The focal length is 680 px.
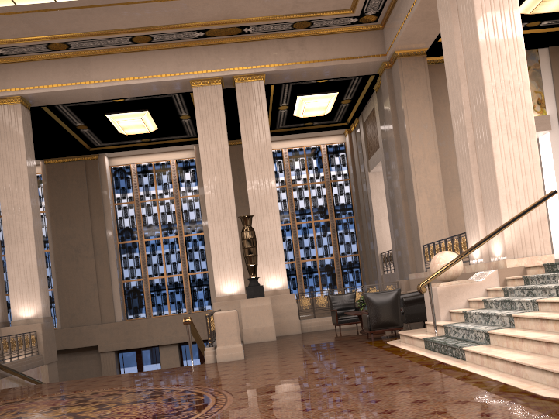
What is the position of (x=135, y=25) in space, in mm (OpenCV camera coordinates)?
(-3213, -4079, 15744)

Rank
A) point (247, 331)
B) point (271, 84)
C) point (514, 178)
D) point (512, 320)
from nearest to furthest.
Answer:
1. point (512, 320)
2. point (514, 178)
3. point (247, 331)
4. point (271, 84)

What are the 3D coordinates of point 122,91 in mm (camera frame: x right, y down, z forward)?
(-3840, -2859, 17109)

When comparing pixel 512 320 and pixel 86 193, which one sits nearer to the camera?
pixel 512 320

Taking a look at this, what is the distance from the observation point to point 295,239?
23829mm

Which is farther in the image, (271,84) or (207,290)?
(207,290)

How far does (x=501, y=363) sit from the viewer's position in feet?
20.7

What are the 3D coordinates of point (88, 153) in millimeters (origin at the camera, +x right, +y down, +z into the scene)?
(-6336, -1832, 23140)

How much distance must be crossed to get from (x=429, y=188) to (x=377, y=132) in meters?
3.98

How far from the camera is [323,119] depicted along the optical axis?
22687 millimetres

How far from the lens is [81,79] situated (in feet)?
54.4

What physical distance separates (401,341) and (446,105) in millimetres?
8235

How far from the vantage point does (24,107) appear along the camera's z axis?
1688 cm

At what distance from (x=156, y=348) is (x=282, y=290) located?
8.21m

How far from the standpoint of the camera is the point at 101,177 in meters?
23.3

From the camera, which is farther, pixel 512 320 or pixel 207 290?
pixel 207 290

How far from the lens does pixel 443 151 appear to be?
16.9m

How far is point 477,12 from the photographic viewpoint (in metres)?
10.5

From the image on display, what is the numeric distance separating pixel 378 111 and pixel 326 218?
19.3ft

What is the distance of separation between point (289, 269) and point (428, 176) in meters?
8.77

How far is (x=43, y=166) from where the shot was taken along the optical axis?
23259 mm

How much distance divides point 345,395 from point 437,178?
35.3 feet

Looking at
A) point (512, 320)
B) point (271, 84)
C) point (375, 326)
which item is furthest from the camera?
point (271, 84)
